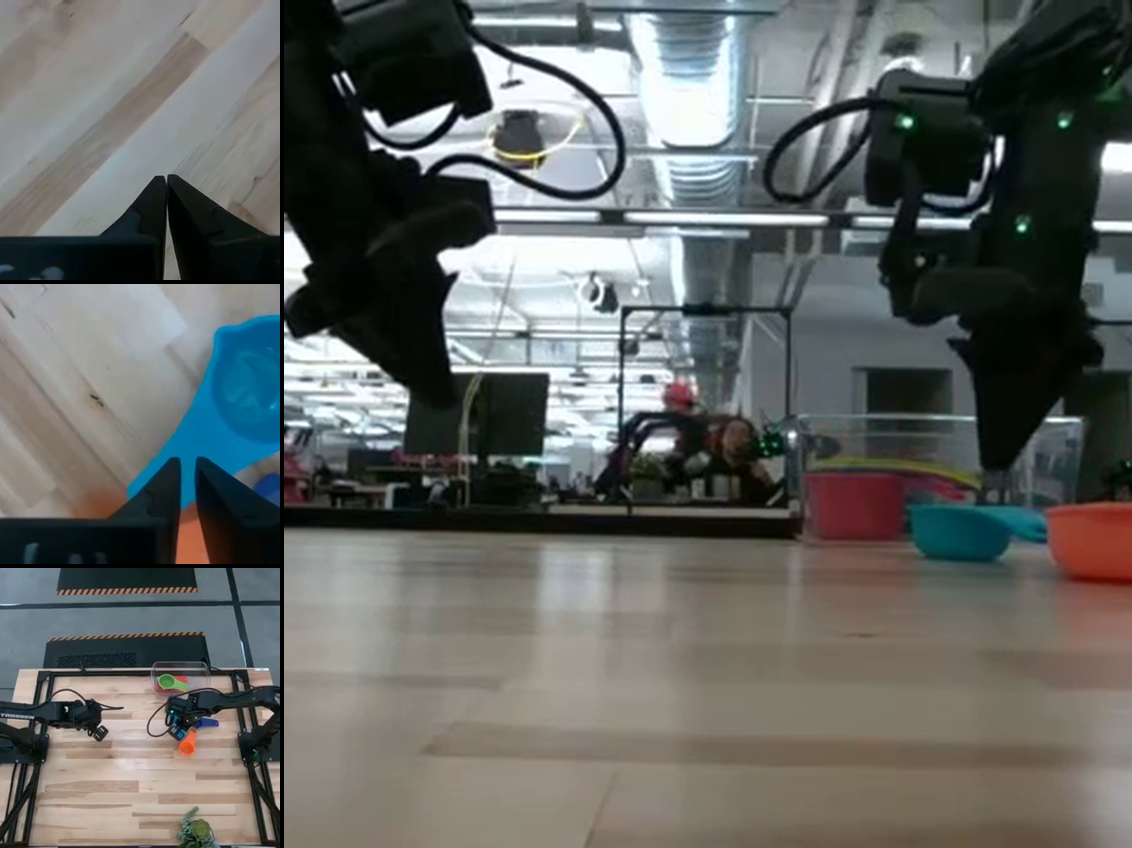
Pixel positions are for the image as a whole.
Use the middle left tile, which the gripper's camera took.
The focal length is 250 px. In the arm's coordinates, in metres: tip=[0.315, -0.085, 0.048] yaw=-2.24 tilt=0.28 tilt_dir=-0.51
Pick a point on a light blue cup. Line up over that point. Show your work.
Light blue cup: at (272, 377)
Going straight down, the gripper lands at: (184, 445)
Gap right in the picture ≈ 0.051 m
Gap up in the picture ≈ 0.043 m
Picture right, in the arm's axes = (cos(yaw), sin(yaw)) = (cos(-2.24), sin(-2.24)) = (-0.620, -0.784)
Picture up, in the arm's axes = (-sin(yaw), cos(yaw)) = (0.784, -0.620)
Move = gap right * picture right + gap up * picture up = 0.051 * (-0.620, -0.784) + 0.043 * (0.784, -0.620) = (0.002, -0.067) m
Target = tip + move = (0.315, -0.085) + (0.002, -0.067) = (0.317, -0.152) m
Distance to move = sqrt(0.002^2 + (-0.067)^2) = 0.067 m
Lined up already (within 0.02 m)? 0.067 >= 0.02, so no
